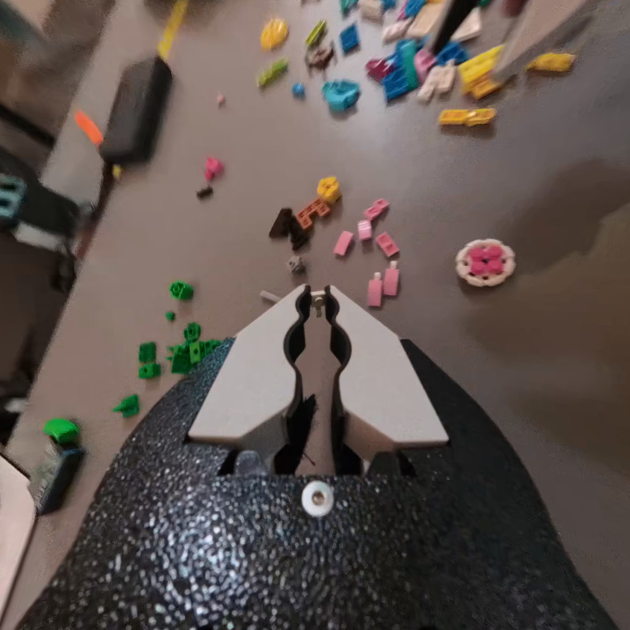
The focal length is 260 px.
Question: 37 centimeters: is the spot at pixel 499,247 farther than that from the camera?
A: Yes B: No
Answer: B

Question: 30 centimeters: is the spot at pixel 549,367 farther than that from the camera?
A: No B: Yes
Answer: A

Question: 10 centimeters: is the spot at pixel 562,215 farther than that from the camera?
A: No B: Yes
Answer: B

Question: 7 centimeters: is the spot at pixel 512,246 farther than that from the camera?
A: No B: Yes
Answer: B

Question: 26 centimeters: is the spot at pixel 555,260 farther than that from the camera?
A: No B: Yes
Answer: A

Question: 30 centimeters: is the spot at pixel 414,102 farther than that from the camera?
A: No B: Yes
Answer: A

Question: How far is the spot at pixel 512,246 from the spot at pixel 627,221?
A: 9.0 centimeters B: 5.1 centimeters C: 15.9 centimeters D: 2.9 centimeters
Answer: B

